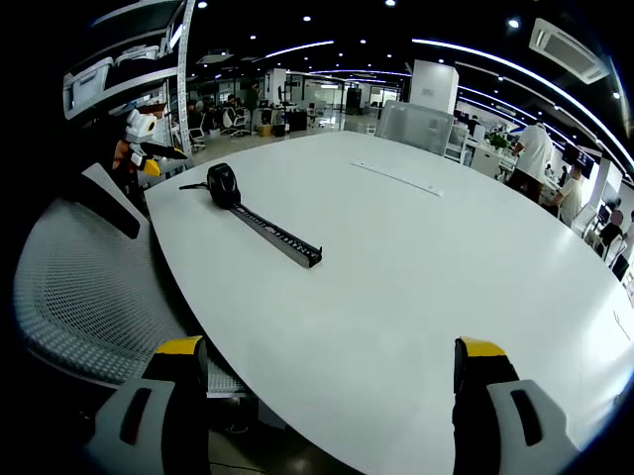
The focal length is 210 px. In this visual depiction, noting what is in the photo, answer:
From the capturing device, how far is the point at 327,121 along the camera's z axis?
5.079 meters

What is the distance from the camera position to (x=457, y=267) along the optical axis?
0.996 feet

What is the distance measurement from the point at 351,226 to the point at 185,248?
29.7 cm

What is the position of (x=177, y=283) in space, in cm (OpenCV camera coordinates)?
(-21.3, 5.9, 24.8)

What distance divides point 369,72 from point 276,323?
7.407 meters

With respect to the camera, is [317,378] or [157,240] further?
[157,240]

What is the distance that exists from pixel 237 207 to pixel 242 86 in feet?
22.516

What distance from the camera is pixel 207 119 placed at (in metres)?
4.086

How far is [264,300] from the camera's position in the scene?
9.61 inches

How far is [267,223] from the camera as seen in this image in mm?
351

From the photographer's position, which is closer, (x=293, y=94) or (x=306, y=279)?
(x=306, y=279)

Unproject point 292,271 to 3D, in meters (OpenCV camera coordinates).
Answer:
(-0.044, 0.040, 0.285)

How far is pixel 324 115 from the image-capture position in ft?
17.775

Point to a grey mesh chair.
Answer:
(88,278)

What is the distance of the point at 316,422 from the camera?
139 mm

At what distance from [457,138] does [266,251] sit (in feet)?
10.401

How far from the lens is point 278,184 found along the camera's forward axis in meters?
0.504

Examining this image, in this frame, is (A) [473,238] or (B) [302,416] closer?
(B) [302,416]
